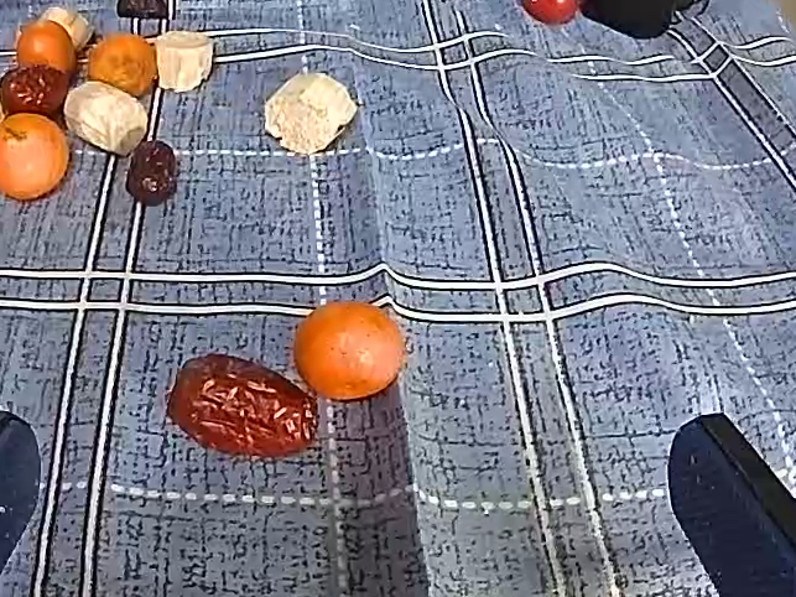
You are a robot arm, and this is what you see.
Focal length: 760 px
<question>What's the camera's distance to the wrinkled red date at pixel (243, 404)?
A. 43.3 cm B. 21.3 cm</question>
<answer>B</answer>
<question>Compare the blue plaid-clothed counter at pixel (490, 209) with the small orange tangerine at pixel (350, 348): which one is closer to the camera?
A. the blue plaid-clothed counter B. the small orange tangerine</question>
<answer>B</answer>
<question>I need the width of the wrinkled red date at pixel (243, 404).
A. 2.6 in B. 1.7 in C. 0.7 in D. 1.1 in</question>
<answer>D</answer>
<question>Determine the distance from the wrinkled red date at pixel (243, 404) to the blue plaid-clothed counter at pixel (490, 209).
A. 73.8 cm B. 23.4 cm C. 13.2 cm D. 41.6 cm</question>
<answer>C</answer>
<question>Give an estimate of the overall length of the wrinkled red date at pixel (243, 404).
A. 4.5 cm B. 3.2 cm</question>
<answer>A</answer>
